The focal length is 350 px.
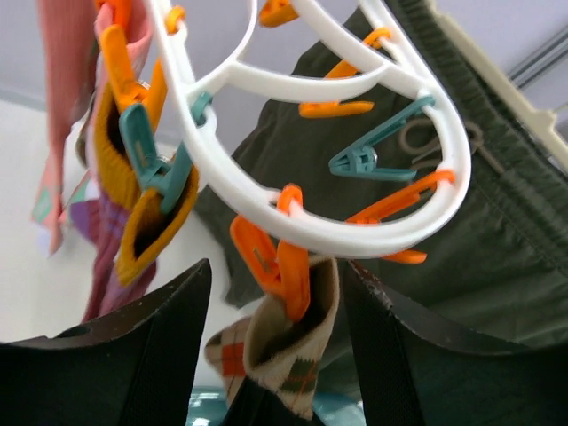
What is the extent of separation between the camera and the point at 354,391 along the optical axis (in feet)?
1.627

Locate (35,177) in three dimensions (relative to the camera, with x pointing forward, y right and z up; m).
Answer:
(0.540, -0.390, 0.060)

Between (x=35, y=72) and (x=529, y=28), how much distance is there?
0.817 meters

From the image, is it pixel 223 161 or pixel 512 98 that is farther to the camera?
pixel 512 98

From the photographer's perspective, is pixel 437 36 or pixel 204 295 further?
pixel 437 36

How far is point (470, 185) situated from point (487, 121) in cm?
5.5

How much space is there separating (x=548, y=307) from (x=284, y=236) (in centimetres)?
29.4

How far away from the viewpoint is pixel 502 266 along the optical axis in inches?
11.89

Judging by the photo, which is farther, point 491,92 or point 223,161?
point 491,92

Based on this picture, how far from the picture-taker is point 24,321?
44.9cm

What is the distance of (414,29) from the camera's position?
284 millimetres

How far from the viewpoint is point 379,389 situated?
0.090 metres

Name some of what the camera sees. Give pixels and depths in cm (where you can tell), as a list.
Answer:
- argyle sock (297, 356): 15.5 cm
- orange clip (286, 267)
- orange sock (146, 226)
- teal clip (161, 169)

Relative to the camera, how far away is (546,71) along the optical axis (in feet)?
1.945

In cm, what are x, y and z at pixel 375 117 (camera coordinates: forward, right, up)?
(32.8, 8.7, 9.3)

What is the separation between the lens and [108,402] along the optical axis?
0.061 m

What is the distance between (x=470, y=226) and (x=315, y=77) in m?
0.211

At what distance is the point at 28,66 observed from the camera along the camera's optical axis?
557 millimetres
